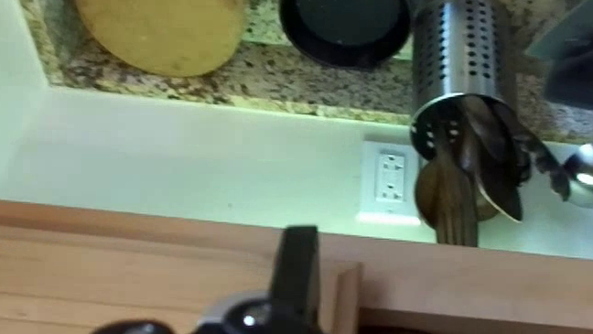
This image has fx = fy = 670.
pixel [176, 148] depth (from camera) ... 81.4 centimeters.
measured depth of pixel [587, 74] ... 53.6 centimeters.
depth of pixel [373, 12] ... 81.7 centimeters.
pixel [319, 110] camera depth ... 83.4 centimeters.
